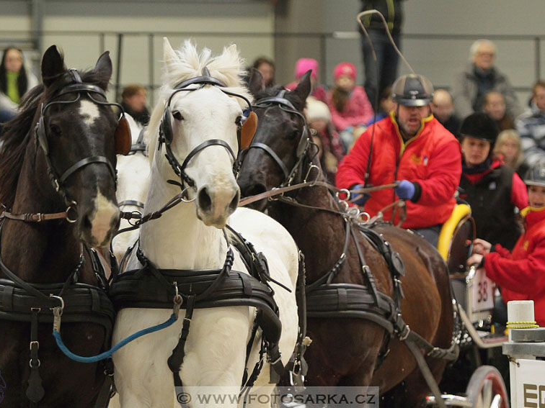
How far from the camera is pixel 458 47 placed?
25448 mm

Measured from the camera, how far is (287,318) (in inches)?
346

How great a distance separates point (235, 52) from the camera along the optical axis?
8.05m

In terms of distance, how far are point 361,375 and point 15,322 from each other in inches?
126

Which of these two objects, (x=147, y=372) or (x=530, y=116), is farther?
(x=530, y=116)

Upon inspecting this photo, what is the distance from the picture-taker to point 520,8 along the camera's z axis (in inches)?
1031

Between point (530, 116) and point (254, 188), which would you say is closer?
point (254, 188)

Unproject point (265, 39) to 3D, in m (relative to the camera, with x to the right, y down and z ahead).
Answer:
(-0.09, -2.17, 25.58)

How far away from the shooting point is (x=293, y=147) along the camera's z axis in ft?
32.7

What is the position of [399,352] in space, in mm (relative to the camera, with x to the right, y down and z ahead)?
(734, 866, 11264)

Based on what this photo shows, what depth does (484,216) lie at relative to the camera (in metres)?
15.0

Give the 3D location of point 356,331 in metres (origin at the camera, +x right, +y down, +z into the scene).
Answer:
(0.43, 0.66, 10.01)

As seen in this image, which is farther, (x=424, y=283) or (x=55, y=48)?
(x=424, y=283)

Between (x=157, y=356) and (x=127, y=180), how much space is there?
12.6 feet

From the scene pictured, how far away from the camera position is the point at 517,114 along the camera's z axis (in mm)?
21635

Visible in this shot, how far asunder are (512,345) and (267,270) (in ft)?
3.61

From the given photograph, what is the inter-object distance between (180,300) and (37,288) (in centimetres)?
56

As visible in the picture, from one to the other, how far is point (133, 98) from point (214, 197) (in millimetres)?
10404

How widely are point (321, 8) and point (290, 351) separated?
16853mm

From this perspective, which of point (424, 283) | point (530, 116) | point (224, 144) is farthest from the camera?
point (530, 116)

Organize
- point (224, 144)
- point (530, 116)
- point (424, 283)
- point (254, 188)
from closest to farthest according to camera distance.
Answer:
point (224, 144) < point (254, 188) < point (424, 283) < point (530, 116)

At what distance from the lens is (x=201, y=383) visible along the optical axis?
7.26 metres

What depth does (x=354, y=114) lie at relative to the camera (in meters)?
20.0
